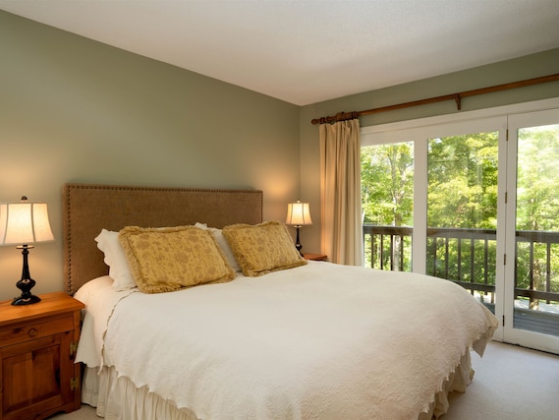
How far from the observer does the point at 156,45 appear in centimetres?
280

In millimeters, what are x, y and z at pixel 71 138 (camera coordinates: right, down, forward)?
(-1563, -538, 2573)

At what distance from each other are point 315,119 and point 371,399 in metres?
3.67

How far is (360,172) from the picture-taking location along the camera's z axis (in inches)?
161

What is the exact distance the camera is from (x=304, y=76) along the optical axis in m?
3.49

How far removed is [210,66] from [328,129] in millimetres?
1673

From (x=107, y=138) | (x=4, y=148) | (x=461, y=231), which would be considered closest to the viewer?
(x=4, y=148)

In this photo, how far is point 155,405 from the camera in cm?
170

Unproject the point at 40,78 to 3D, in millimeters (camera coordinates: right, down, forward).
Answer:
(-1690, -932, 2424)

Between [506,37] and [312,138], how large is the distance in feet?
7.46

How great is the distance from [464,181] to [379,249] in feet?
3.89

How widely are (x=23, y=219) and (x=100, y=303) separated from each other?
679mm

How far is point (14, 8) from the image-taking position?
2.25 meters

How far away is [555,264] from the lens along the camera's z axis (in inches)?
121

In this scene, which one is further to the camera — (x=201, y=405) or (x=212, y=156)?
(x=212, y=156)

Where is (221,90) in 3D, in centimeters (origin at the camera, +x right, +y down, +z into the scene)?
(-61, -126, 362)

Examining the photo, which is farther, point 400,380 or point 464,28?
point 464,28

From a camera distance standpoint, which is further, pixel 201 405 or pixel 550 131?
pixel 550 131

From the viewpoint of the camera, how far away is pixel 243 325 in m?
1.57

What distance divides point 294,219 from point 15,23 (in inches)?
117

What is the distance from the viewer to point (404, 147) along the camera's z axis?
387 cm

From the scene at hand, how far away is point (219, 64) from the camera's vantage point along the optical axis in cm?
319

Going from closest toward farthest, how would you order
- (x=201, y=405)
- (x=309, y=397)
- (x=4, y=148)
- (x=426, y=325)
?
(x=309, y=397), (x=201, y=405), (x=426, y=325), (x=4, y=148)
